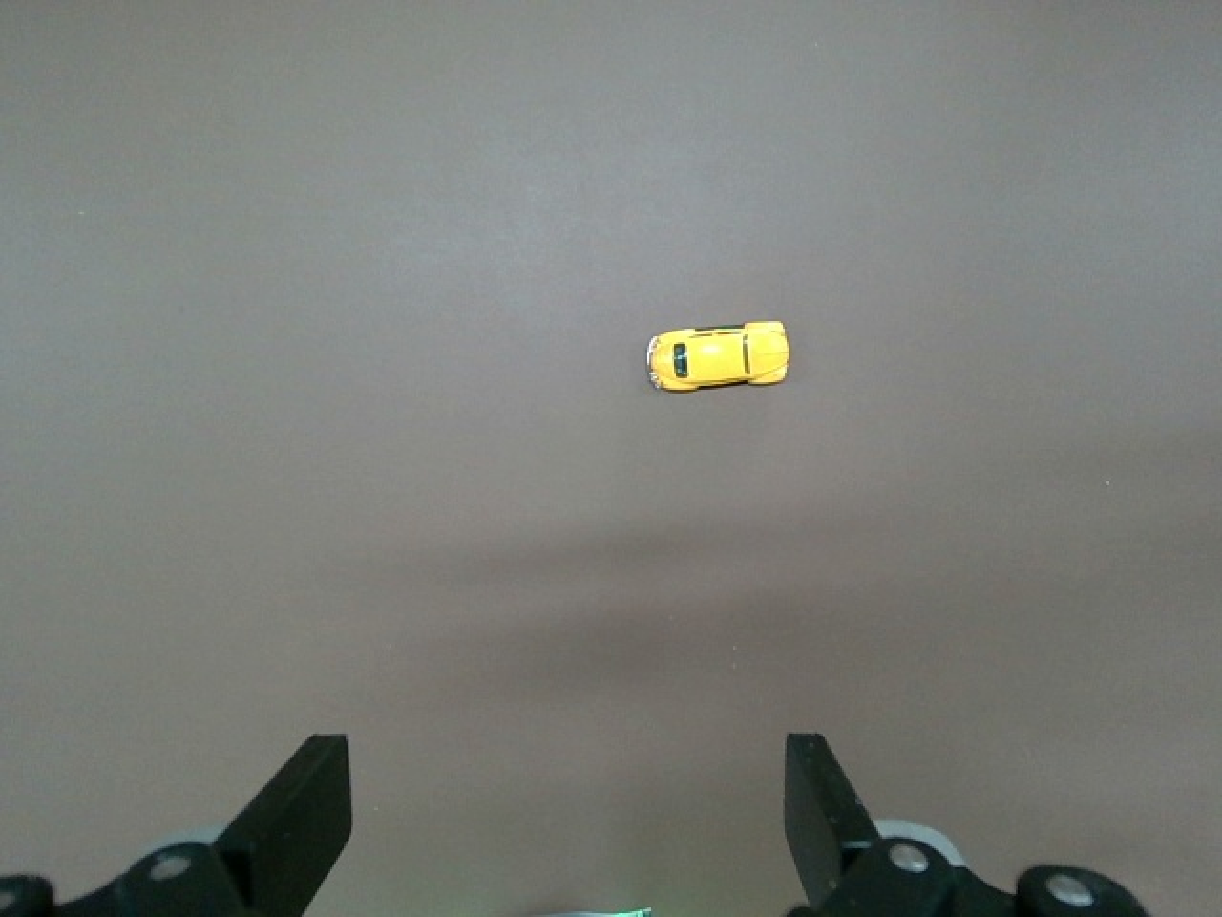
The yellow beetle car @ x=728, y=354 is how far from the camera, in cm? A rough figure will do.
About 56 cm.
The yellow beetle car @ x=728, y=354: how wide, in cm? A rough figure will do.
About 4 cm.
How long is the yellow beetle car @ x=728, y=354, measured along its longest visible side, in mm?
About 108 mm.
